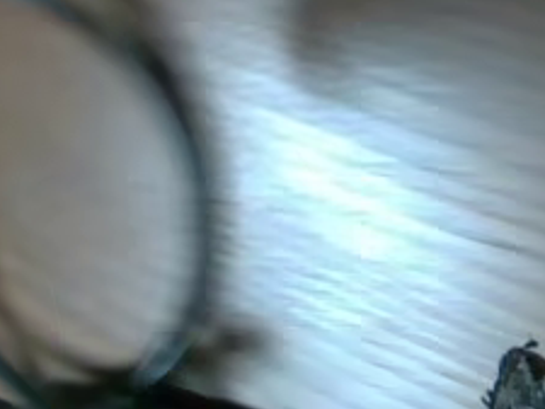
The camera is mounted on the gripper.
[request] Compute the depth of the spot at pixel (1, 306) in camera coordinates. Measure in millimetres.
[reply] 193 mm
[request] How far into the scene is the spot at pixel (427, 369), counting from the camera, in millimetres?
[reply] 155 mm
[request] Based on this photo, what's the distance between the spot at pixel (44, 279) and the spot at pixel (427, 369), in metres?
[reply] 0.09 m
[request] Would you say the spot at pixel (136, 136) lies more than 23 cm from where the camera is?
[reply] no
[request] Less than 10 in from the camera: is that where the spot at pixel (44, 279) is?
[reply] yes
